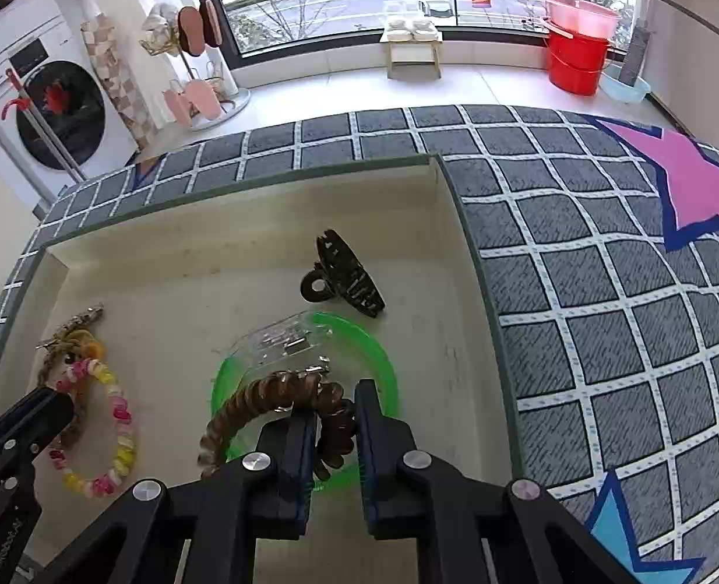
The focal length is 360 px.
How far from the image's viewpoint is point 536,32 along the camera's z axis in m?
1.274

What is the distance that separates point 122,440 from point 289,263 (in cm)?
12.5

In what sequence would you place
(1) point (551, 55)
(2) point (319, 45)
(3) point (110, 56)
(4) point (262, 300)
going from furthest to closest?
(2) point (319, 45) → (1) point (551, 55) → (3) point (110, 56) → (4) point (262, 300)

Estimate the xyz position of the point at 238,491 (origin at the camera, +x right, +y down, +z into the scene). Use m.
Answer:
(-0.024, 0.041, 0.063)

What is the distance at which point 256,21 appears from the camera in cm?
138.5

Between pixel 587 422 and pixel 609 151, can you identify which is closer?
pixel 587 422

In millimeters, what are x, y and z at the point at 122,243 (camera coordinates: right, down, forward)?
(-154, -33, 196)

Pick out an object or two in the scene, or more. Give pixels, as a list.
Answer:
- brown spiral hair tie (277,391)
- green bangle (382,359)
- clear plastic clip (283,338)

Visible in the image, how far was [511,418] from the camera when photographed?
10.0 centimetres

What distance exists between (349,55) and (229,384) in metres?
1.820

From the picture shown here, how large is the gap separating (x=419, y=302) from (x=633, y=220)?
6.13 inches

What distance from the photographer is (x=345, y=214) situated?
0.612ft

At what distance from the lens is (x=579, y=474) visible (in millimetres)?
110

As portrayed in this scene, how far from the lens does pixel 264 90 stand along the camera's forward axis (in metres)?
1.581

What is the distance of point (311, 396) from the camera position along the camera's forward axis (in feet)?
0.319

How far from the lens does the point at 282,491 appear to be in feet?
0.226

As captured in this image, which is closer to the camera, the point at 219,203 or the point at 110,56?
the point at 219,203

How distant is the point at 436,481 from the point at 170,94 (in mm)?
1776
